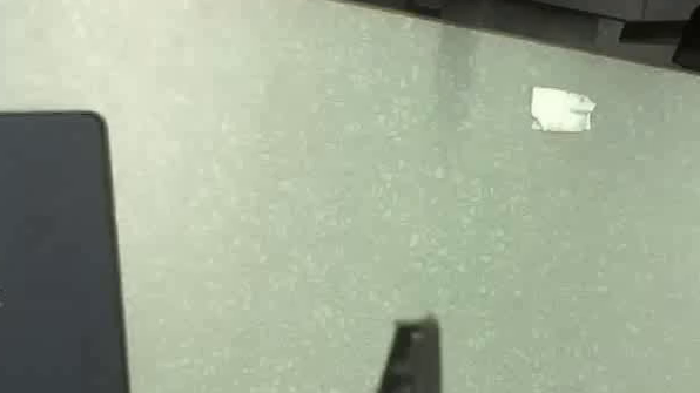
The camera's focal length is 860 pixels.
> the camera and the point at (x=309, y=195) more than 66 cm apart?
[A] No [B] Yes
[A]
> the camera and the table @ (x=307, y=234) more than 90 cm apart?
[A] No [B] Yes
[A]
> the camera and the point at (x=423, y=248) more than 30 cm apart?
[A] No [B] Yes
[B]
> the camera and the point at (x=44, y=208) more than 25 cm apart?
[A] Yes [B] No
[A]
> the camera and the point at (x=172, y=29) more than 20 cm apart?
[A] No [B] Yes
[B]
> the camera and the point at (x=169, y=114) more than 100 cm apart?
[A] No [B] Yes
[A]
